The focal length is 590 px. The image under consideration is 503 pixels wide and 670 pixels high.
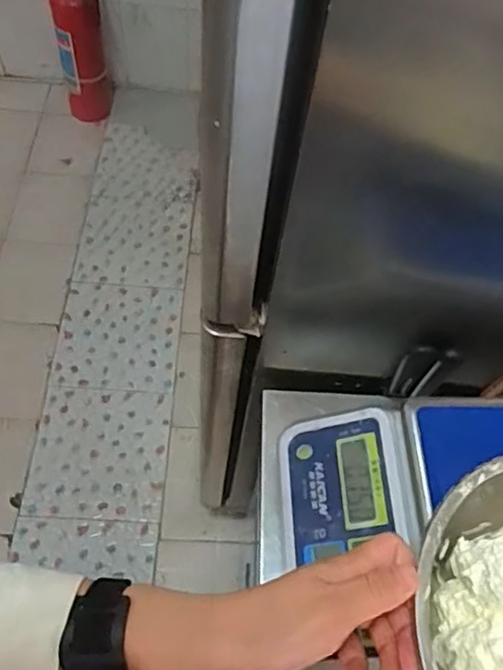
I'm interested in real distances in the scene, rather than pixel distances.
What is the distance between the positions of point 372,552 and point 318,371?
0.283m

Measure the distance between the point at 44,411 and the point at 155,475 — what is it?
0.976 ft

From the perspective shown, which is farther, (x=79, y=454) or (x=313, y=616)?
(x=79, y=454)

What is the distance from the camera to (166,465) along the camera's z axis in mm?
1326

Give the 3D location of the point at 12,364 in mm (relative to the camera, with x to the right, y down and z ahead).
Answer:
(-565, 69, 1398)

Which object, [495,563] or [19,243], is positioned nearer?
[495,563]

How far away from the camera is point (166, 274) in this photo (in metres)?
1.542

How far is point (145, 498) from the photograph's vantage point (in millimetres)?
1283

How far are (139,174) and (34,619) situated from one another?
1.482 metres

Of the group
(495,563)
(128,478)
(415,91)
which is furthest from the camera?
(128,478)

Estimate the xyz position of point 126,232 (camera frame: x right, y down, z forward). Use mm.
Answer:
(-340, -279, 1585)

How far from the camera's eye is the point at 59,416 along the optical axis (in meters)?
1.352

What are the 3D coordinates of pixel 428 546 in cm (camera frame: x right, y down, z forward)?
(10.4, 12.5, 35.1)

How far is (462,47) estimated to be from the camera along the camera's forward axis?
1.711 ft

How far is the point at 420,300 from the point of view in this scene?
55.5 centimetres

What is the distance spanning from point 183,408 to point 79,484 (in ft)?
0.915

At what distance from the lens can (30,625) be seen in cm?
32.8

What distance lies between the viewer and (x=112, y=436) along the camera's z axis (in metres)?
1.340

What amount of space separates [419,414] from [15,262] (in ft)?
4.271

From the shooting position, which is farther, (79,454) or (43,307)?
(43,307)

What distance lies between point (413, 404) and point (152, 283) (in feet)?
3.732

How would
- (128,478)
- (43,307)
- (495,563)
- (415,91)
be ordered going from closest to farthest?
(495,563) → (415,91) → (128,478) → (43,307)

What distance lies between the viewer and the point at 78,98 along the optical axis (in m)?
1.682
